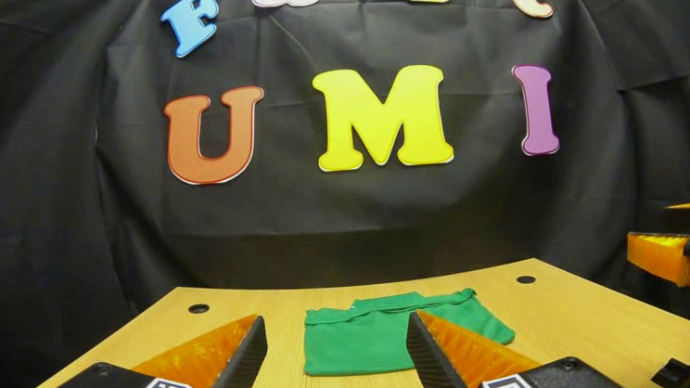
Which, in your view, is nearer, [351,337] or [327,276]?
[351,337]

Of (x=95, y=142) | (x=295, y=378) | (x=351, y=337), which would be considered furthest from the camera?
(x=95, y=142)

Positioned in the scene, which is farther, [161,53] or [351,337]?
[161,53]

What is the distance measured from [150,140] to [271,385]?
2.451 ft

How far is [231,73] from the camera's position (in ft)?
2.371

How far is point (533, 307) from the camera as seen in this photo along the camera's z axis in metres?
0.474

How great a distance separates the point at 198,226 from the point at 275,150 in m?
0.295

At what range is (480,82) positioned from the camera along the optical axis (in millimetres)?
678

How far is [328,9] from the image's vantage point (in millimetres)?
716

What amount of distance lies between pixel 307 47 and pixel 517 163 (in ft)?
2.178

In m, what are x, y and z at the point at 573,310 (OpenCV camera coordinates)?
(0.461, 0.262, 0.419)

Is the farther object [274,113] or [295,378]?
[274,113]

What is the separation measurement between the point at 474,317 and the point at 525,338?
0.122 meters

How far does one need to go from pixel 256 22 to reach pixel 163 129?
45.1 centimetres

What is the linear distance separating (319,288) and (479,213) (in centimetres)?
46.2

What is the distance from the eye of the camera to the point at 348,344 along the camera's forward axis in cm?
45.0

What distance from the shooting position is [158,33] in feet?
2.302

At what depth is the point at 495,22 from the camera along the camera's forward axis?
2.204 feet

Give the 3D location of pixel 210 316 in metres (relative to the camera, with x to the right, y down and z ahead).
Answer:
(-0.293, 0.301, 0.548)

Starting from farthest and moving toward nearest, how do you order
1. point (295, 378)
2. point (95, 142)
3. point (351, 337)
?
point (95, 142), point (351, 337), point (295, 378)

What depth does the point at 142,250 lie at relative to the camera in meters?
0.696

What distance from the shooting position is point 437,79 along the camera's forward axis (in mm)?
692

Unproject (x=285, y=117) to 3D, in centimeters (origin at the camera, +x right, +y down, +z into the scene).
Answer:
(-15.2, -22.2, 72.3)
